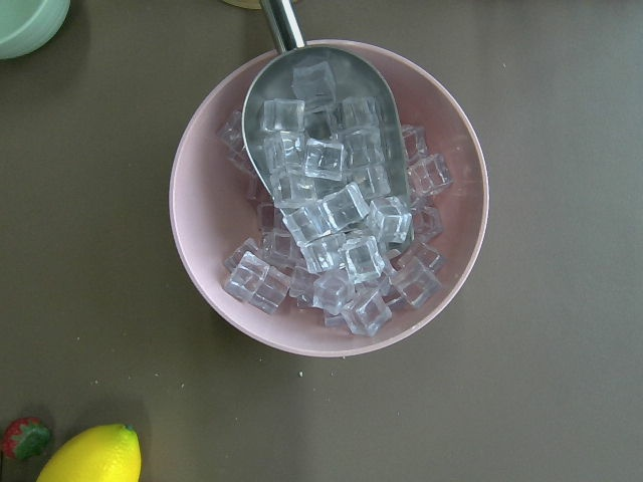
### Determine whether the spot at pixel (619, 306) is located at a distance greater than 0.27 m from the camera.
Yes.

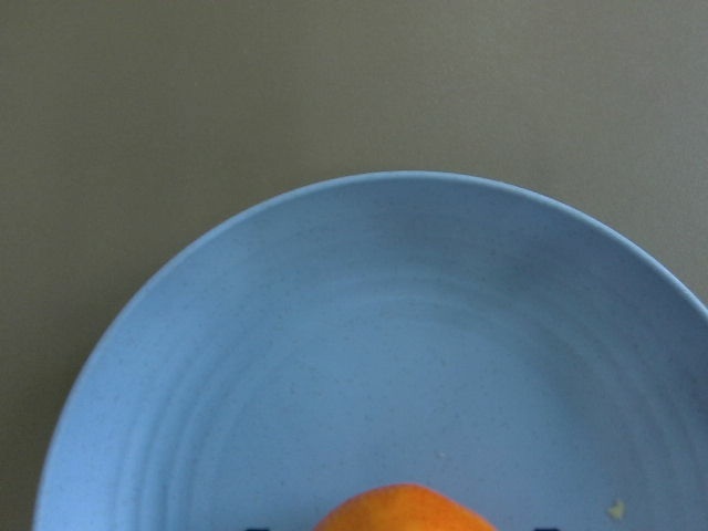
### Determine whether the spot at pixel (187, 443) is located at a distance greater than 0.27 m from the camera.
No.

